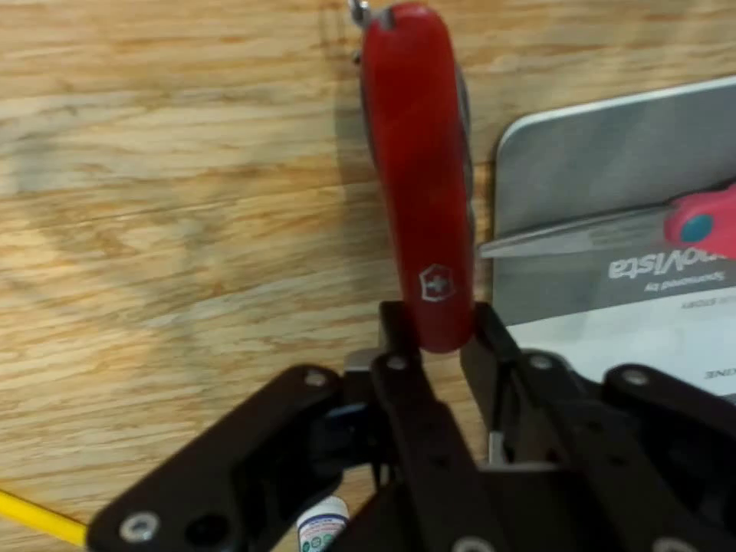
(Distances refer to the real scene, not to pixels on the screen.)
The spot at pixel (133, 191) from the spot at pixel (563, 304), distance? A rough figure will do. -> Straight line: 14 centimetres.
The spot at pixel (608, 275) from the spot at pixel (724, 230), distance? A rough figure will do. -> Straight line: 3 centimetres.
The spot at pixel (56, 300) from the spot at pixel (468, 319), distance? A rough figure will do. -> Straight line: 12 centimetres.
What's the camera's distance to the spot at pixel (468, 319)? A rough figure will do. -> Maybe 15 centimetres.
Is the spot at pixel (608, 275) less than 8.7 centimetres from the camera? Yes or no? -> no
